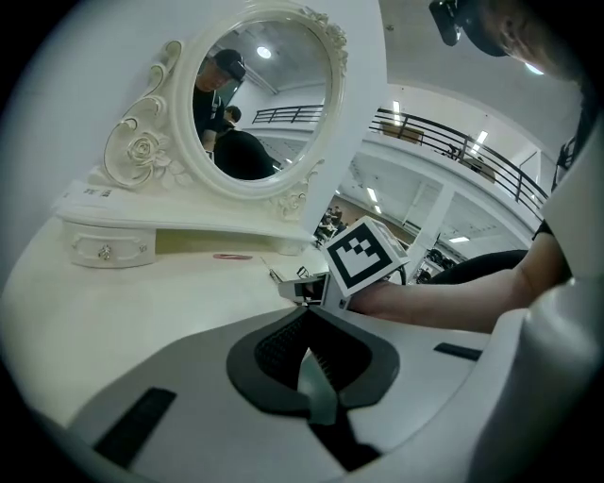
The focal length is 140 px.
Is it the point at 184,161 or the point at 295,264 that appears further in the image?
the point at 295,264

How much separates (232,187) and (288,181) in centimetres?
21.3

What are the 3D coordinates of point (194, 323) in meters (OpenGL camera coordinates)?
(-0.163, -0.125, -0.166)

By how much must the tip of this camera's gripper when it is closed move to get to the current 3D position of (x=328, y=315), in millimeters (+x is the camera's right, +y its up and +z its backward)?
(9, 2, 21)

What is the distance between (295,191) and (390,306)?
0.530 metres

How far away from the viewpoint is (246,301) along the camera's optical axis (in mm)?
262

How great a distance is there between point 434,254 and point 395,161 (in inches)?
73.93

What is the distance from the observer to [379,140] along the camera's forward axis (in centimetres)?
220.9

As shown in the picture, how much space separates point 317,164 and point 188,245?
548mm

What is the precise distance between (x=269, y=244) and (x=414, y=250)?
2598 mm

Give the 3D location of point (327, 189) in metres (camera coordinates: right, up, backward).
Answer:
(0.138, 0.291, -0.783)

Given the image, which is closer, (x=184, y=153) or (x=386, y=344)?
(x=386, y=344)

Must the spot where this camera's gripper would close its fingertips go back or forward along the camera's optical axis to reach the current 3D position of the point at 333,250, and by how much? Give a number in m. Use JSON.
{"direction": "forward", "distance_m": 0.049}

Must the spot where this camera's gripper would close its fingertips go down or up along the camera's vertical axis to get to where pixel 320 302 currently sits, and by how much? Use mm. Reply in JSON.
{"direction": "down", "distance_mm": 30}

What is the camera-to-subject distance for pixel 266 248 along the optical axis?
52.2cm

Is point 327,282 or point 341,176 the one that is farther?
point 341,176

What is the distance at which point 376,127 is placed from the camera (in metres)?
2.479

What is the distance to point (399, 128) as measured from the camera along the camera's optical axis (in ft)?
7.203

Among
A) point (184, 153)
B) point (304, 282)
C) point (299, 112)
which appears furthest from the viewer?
point (299, 112)

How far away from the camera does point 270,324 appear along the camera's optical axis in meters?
0.078

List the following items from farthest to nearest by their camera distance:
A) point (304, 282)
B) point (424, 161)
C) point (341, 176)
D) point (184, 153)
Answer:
1. point (424, 161)
2. point (341, 176)
3. point (184, 153)
4. point (304, 282)

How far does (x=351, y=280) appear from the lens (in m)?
0.139

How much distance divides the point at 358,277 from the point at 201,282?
27.9 cm

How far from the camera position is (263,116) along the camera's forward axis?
164.14 inches

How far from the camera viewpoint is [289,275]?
0.428 meters

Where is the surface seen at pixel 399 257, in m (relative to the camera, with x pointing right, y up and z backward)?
(0.097, -0.017, -0.128)

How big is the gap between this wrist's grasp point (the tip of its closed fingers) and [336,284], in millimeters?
51
